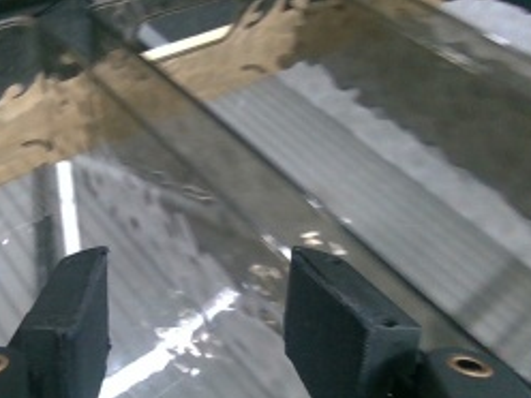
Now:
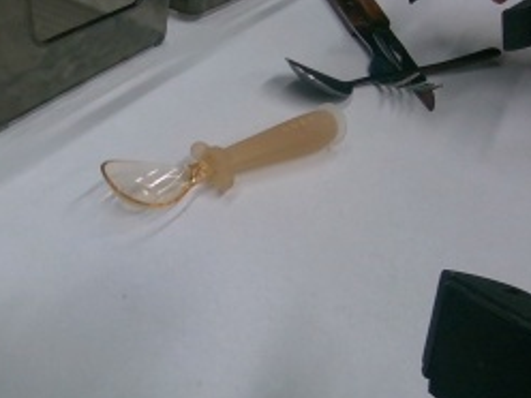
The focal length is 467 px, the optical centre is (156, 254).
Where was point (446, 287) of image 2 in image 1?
on the gripper
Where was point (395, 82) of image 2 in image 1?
out of view
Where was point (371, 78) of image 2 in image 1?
out of view
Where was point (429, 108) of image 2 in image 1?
out of view
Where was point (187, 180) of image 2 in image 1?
out of view
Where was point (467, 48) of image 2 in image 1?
out of view
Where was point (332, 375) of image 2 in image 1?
out of view
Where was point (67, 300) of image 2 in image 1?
out of view
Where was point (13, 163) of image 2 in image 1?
out of view
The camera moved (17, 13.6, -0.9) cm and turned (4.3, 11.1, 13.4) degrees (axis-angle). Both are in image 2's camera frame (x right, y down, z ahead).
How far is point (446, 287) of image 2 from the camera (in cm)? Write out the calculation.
In image 1: it moves with the camera, so can't triangulate
Depth ≈ 7.8 cm
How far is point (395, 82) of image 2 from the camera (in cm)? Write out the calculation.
In image 1: out of view, so can't triangulate
Depth ≈ 28.6 cm
